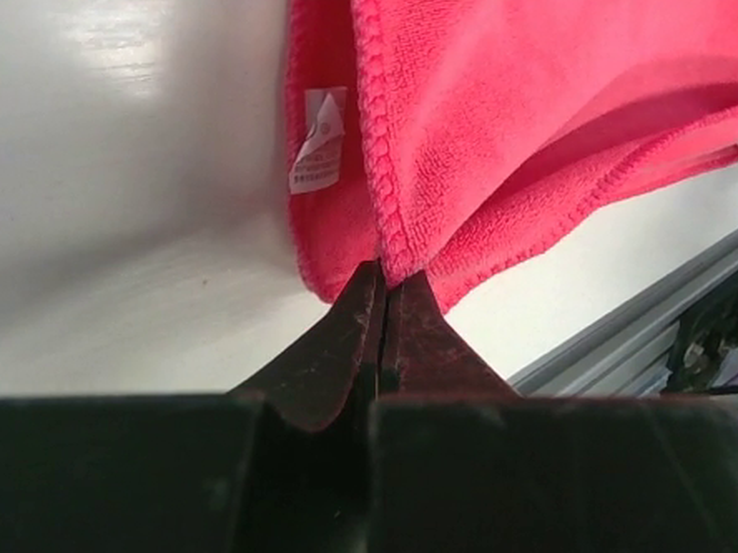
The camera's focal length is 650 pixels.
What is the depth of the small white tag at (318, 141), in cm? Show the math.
True span ~ 2.7 cm
Edge pixels: (311, 192), (326, 88)
Span in pixels = sqrt((326 - 311)**2 + (192 - 88)**2) = 105 px
Distance = focal length * true span / span in pixels = 650 * 2.7 / 105 = 16.7 cm
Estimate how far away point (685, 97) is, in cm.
26.1
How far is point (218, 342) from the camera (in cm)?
17.2
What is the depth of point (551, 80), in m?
0.196
